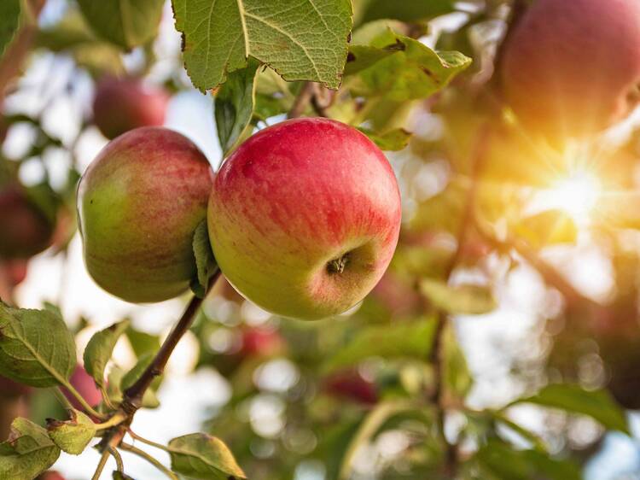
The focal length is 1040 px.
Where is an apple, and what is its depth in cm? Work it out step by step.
Location: (305, 217)
Edges: (276, 313), (333, 121)
Span in pixels = √((333 − 276)² + (313 − 121)²) = 200 px
Physical span ≈ 8.3 cm
Distance = focal length × physical span ÷ span in pixels = 1040 × 8.3 ÷ 200 = 43.2 cm
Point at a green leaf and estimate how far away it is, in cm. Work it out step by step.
Location: (581, 404)
Edges: (516, 400), (625, 417)
Span in pixels = √((625 − 516)² + (417 − 400)²) = 110 px
Physical span ≈ 7.2 cm
Distance = focal length × physical span ÷ span in pixels = 1040 × 7.2 ÷ 110 = 68.1 cm
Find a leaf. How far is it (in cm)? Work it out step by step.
Location: (407, 69)
Edges: (357, 76), (470, 61)
Span in pixels = √((470 − 357)² + (76 − 61)²) = 114 px
Physical span ≈ 5.3 cm
Distance = focal length × physical span ÷ span in pixels = 1040 × 5.3 ÷ 114 = 48.4 cm
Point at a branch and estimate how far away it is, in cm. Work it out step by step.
Location: (163, 354)
Edges: (125, 412), (219, 270)
Span in pixels = √((219 − 125)² + (412 − 270)²) = 170 px
Physical span ≈ 7.6 cm
Distance = focal length × physical span ÷ span in pixels = 1040 × 7.6 ÷ 170 = 46.5 cm
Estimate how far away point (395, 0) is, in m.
0.574
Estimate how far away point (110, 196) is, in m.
0.471
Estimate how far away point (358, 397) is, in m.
1.028
